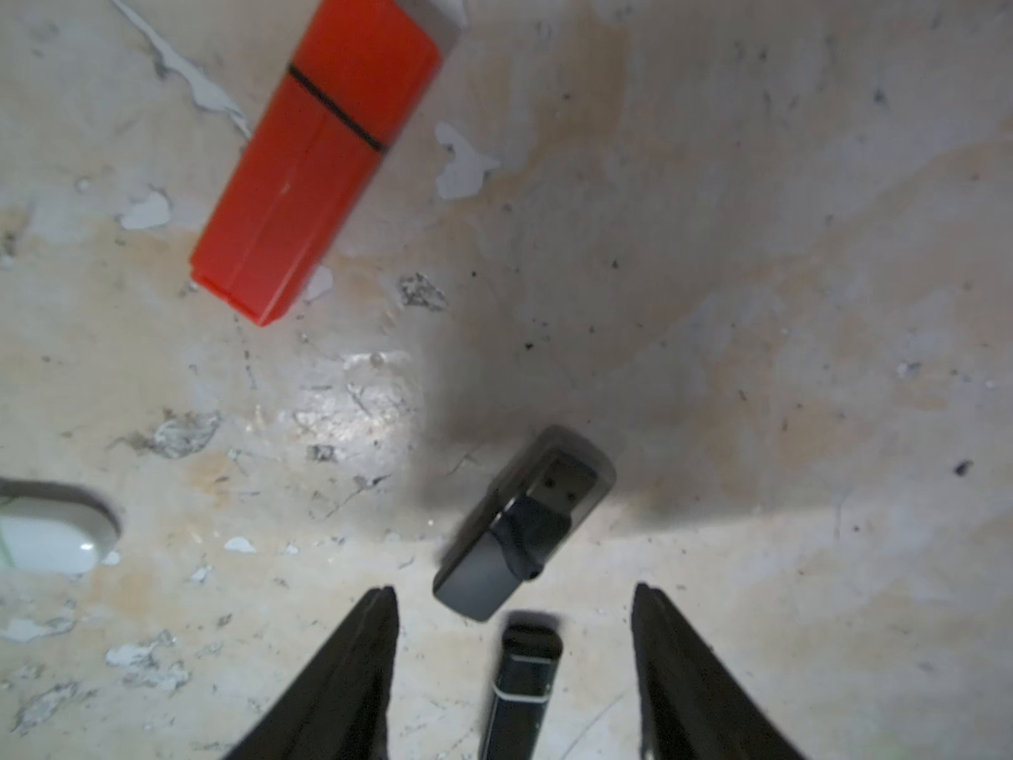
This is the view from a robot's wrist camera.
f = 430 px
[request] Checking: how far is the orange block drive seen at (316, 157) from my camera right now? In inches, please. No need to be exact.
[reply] 3 inches
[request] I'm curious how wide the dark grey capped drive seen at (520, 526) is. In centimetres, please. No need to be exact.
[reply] 2 centimetres
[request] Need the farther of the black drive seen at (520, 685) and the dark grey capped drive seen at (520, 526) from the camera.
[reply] the black drive
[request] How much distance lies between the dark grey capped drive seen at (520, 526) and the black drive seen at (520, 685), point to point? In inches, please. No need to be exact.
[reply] 2 inches
